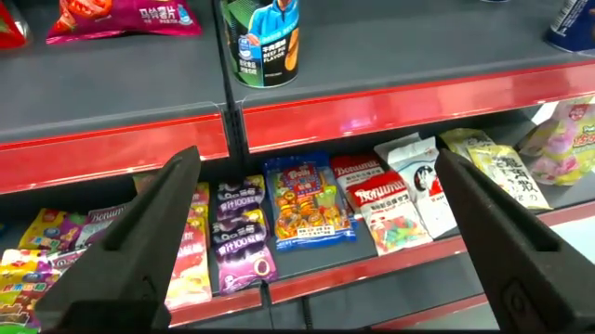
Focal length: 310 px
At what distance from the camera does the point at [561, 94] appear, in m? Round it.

about 0.32m

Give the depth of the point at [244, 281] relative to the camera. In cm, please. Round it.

about 56cm

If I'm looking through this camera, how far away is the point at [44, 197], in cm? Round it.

about 65cm

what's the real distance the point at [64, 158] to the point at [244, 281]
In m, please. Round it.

about 0.39m

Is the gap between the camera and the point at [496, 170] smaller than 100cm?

yep

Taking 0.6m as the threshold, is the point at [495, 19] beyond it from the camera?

nope

